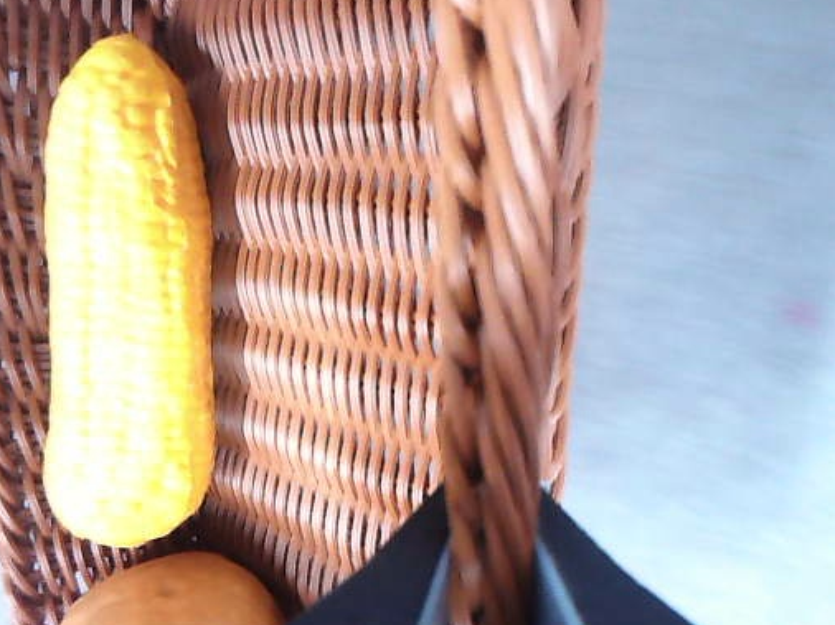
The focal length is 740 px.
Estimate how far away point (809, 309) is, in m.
0.285
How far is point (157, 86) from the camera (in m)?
0.204
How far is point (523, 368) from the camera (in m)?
0.101
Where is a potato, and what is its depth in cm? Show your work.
Location: (174, 596)
Endpoints: (76, 602), (267, 591)
Apparent size = sqrt((267 - 76)**2 + (602 - 591)**2) = 191 px
Real size ~ 5.3 cm
Depth = focal length * real size / apparent size = 740 * 5.3 / 191 = 20.5 cm
